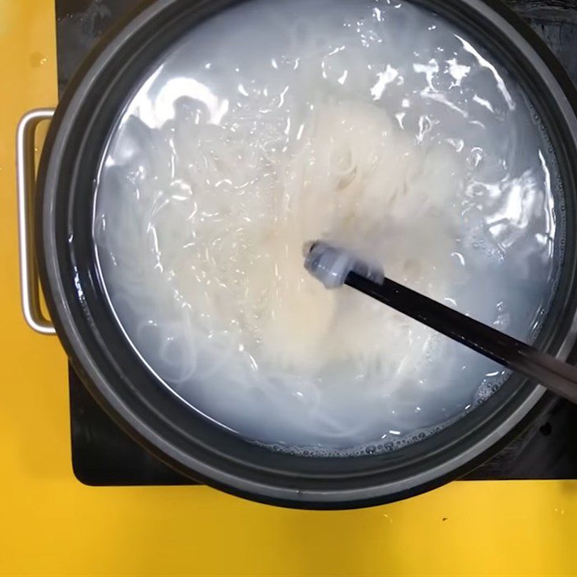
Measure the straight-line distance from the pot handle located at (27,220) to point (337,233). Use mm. 152 mm
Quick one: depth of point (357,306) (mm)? 551 mm
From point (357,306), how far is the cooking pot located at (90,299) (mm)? 132 mm
